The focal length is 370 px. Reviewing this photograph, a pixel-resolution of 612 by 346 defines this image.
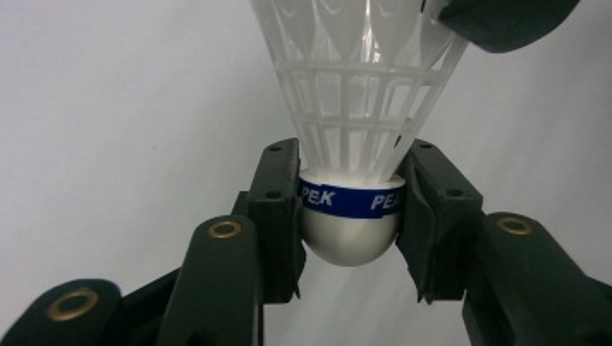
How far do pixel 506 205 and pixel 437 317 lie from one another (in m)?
0.060

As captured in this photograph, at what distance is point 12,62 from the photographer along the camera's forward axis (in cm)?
19.5

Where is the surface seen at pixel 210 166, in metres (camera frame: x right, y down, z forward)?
(-0.044, -0.003, 0.173)

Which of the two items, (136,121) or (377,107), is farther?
(136,121)

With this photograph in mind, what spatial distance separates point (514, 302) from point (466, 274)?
0.023 meters

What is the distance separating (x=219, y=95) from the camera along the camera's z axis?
0.614 ft

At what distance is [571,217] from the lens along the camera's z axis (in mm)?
162

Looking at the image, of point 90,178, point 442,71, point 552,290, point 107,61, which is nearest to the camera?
point 552,290

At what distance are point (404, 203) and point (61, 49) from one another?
199mm

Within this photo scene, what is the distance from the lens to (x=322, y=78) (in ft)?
0.252

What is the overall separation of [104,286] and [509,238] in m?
0.074

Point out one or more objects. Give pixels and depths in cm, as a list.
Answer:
- shuttlecock (353, 107): 7.9 cm

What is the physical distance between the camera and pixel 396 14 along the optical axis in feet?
0.222

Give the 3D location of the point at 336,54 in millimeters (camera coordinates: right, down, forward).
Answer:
(6, -23, 74)

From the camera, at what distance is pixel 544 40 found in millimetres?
200

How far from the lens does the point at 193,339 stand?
2.04 inches

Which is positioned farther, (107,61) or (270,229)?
(107,61)

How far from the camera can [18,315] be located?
149mm
